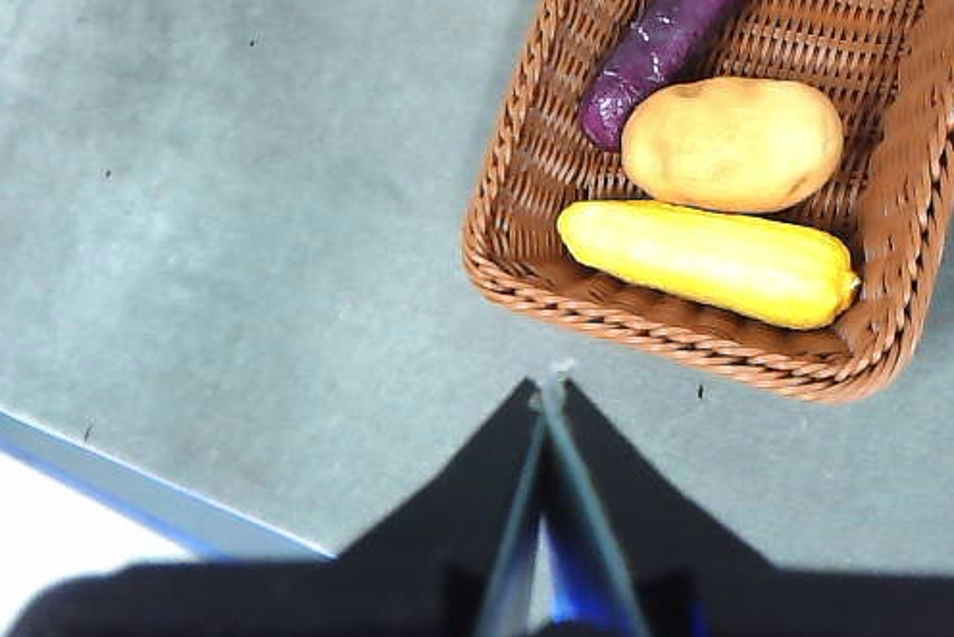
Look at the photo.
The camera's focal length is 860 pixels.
**Question:** From the camera's view, to reach the purple eggplant seen at (677, 27), which way must the basket seen at (881, 10) travel horizontally?
**Answer:** Left.

**Question:** In the frame, is the basket seen at (881, 10) to the right or to the left of the potato seen at (720, 143)?
**Answer:** Right.

**Question:** Is the potato seen at (720, 143) too wide for gripper fingers that max out at 0.9 inches?
**Answer:** Yep.

**Question:** On screen, relative to the basket seen at (881, 10), is the potato seen at (720, 143) up or down?
**Answer:** Down.

**Question:** Would moving the yellow corn cob seen at (783, 274) left or right bring it to the horizontal centre of the image?
**Answer:** Left.

**Question:** In the image, to move the potato seen at (720, 143) to the purple eggplant seen at (677, 27), is the direction down or up?
**Answer:** Up.

